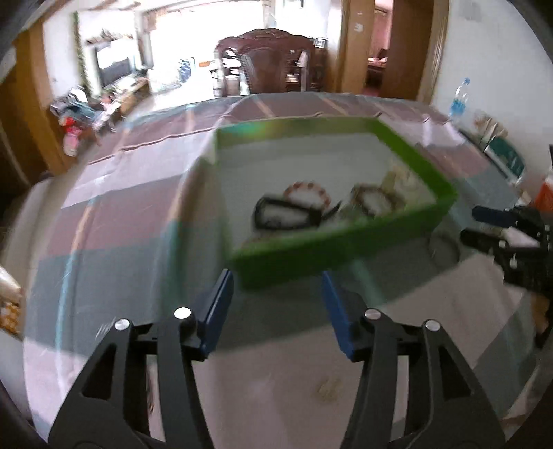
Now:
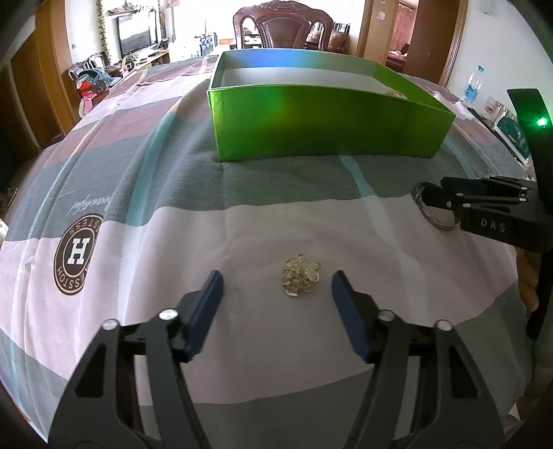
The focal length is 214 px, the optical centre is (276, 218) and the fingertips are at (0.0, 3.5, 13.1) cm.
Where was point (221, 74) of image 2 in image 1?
[218, 157]
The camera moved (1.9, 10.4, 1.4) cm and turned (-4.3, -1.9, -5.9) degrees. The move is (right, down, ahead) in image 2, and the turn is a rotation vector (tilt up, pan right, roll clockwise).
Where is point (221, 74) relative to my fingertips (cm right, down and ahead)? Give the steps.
Match in image 1: (218, 157)
Lens distortion: too large to triangulate
Depth ≈ 22.5 cm
Right of the camera ≈ -7.3 cm
Down from the camera ≈ -19.0 cm
Offset = (right, down, depth) - fingertips = (-7.3, -19.0, 22.5) - (0.0, 3.5, 13.1) = (-7.3, -22.5, 9.4) cm
Between the fingers? no
